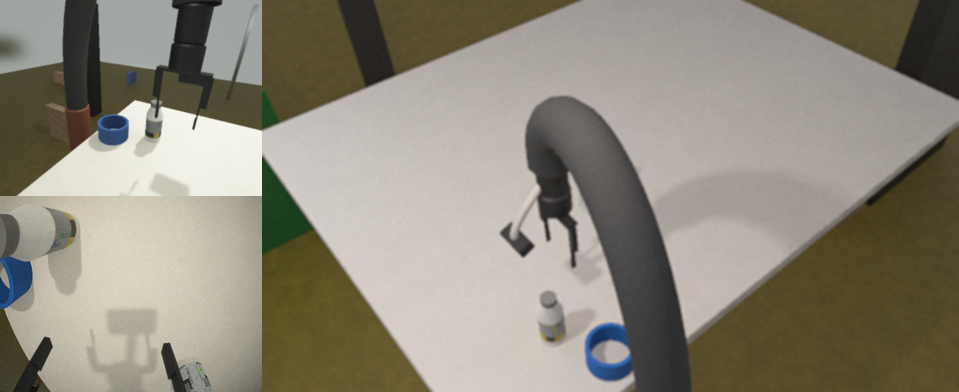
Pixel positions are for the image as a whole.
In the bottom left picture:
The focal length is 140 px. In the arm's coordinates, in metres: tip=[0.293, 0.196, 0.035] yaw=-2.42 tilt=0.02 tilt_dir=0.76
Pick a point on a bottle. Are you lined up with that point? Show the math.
Bottle: at (28, 232)
Where the gripper would land: (115, 284)
Gap right in the image ≈ -0.054 m
Gap up in the image ≈ 0.073 m
Image right, in the arm's axes = (cos(yaw), sin(yaw)) = (cos(-2.42), sin(-2.42)) = (-0.751, -0.661)
Image up, in the arm's axes = (-sin(yaw), cos(yaw)) = (0.661, -0.751)
Move = gap right · image right + gap up · image up = -0.054 · (-0.751, -0.661) + 0.073 · (0.661, -0.751) = (0.089, -0.019) m
Goal = tip + move = (0.293, 0.196) + (0.089, -0.019) = (0.382, 0.177) m
Length of the move = √(0.089² + (-0.019)²) = 0.091 m
Lined up (within 0.02 m)? 0.091 ≥ 0.02, so no
